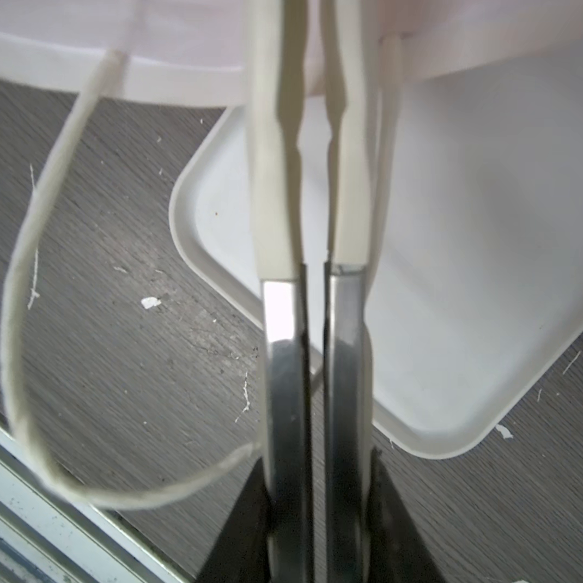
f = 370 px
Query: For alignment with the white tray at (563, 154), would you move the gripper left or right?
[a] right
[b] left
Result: [a] right
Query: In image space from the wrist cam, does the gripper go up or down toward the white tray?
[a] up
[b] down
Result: [a] up
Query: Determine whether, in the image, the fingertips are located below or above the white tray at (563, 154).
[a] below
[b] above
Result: [a] below
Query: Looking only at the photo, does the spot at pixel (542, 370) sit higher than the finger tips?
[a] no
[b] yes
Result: [b] yes
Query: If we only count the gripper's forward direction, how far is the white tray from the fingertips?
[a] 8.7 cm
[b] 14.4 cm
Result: [b] 14.4 cm
